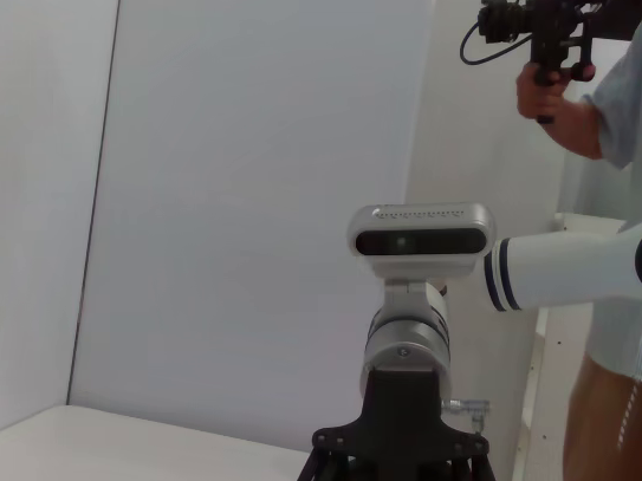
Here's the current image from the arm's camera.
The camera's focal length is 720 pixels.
Question: Give me the range from the camera to point <212, 102>. (in cm)
Answer: 91.9 cm.

Question: How far is point <212, 102> located from point <260, 394>? (in cm)
Answer: 37.8 cm.

Question: please estimate depth for point <461, 375>
(in cm)
Answer: 204.8 cm.

